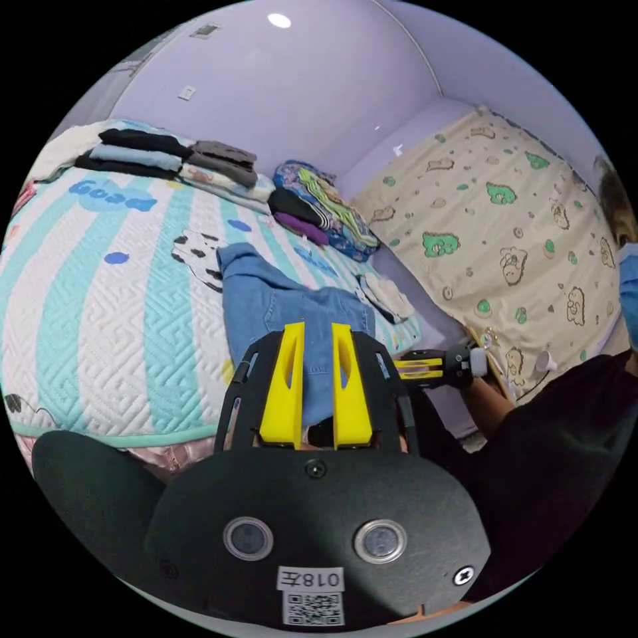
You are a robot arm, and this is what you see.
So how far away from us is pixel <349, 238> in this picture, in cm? Roughly 120.0 centimetres.
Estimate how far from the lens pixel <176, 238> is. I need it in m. Estimated at 0.289 metres.
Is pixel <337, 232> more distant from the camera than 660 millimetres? yes
